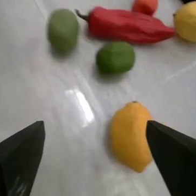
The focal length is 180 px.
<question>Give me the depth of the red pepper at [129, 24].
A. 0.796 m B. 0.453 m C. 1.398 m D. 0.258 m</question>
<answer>D</answer>
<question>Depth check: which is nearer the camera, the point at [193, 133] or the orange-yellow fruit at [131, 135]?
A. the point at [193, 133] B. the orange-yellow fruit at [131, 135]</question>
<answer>B</answer>
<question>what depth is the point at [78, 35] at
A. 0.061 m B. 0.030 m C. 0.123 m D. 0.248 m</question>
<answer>D</answer>
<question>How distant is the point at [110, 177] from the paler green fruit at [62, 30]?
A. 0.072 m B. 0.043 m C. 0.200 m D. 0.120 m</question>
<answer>C</answer>
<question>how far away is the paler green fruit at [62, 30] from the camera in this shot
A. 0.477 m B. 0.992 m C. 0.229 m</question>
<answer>C</answer>
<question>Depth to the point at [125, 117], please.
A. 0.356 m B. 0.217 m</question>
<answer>B</answer>
